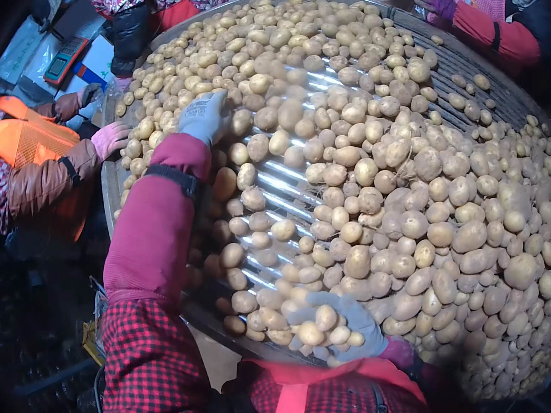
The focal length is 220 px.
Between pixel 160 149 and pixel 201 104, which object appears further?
pixel 201 104

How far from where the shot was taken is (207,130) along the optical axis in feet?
1.091

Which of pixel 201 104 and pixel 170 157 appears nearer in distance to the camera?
pixel 170 157

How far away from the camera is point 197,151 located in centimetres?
28.8

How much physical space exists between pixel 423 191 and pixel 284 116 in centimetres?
27.4

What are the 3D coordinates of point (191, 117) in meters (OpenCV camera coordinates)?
(-0.145, -0.151, 0.332)

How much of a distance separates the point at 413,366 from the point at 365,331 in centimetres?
11.0

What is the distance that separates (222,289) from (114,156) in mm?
493

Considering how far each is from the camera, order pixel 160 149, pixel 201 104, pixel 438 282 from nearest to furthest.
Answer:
pixel 438 282 → pixel 160 149 → pixel 201 104

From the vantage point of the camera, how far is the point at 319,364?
365 millimetres

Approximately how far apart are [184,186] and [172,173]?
0.084ft

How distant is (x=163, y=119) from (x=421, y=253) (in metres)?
0.597

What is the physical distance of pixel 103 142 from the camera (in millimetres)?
428

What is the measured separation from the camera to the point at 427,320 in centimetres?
24.8

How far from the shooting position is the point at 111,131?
17.02 inches

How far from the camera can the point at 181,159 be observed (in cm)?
27.4

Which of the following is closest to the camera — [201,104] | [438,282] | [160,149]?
[438,282]

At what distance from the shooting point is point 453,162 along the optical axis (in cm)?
25.4

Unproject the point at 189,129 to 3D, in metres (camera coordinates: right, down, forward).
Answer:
(-0.144, -0.127, 0.330)

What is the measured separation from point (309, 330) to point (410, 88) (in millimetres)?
514

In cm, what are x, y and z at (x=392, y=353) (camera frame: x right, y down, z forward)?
(16.6, 21.7, 23.4)

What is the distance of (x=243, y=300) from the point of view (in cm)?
36.6
